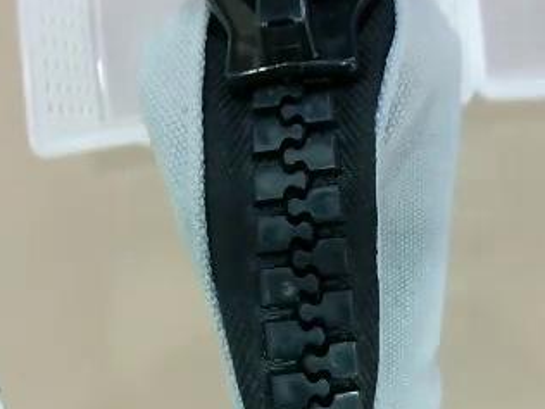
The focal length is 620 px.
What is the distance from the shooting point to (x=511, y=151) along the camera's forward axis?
1.131 ft

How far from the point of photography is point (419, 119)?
0.351ft

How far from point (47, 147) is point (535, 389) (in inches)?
12.47

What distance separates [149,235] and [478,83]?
0.208 m

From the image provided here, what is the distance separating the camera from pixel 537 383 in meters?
0.356

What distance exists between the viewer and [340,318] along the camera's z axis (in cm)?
9.0

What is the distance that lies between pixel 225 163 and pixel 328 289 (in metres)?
0.025

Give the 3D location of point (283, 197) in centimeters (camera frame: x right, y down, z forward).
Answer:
(0.2, -0.1, 9.2)

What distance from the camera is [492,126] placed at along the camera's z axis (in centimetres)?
34.4

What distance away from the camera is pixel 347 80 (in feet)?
0.314

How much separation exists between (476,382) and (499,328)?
3.7 centimetres

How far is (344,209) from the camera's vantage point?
0.301ft

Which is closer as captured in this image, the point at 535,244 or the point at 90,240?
the point at 535,244

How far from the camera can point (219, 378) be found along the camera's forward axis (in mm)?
378

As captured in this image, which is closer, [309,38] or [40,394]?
[309,38]

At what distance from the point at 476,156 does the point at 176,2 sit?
0.195 meters

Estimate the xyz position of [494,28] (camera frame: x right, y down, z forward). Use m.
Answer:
(0.125, -0.103, 0.335)

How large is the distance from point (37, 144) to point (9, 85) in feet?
0.343

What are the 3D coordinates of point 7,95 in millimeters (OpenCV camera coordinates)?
(-169, -72, 374)

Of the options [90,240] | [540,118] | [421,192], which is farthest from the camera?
[90,240]

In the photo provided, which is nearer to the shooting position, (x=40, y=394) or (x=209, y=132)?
(x=209, y=132)

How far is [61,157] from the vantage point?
1.227 ft

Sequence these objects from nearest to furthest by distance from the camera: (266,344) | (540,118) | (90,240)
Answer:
(266,344) → (540,118) → (90,240)
